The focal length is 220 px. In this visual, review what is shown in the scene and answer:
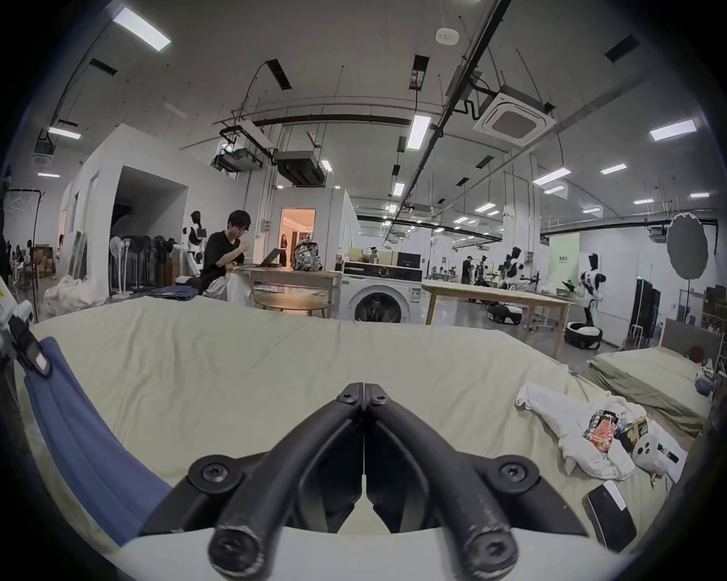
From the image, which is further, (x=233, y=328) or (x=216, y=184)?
(x=216, y=184)

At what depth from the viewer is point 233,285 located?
5.113ft

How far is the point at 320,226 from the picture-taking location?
20.749 ft

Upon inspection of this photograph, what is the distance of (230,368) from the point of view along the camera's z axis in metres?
0.439

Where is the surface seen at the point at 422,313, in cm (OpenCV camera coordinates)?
(44.5, 17.3, 158.9)

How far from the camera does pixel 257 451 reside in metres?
0.237

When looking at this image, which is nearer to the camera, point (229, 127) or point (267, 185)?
point (229, 127)

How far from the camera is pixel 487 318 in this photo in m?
4.299

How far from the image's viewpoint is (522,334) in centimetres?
304.9

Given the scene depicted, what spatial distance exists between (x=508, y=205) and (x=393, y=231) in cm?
427.1

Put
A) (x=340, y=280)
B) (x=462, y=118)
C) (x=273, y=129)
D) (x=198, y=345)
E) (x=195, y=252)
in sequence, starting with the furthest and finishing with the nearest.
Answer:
(x=273, y=129), (x=462, y=118), (x=195, y=252), (x=340, y=280), (x=198, y=345)

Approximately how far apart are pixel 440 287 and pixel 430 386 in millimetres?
1163

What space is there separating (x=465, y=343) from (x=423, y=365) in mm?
312

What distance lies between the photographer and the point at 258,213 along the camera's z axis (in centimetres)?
562.8

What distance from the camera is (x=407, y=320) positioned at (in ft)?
5.170

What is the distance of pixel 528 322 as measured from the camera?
2146 millimetres

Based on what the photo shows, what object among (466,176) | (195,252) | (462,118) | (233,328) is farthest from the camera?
(466,176)

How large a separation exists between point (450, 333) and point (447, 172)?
8.852 metres

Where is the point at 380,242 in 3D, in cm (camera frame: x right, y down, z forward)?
(67.5, -186.1, 819.5)

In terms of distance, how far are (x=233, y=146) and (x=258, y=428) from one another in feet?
20.966

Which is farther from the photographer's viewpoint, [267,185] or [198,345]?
[267,185]

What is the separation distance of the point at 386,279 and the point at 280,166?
5.206 meters

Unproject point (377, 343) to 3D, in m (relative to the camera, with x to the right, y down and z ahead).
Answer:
(0.049, 0.185, 0.741)
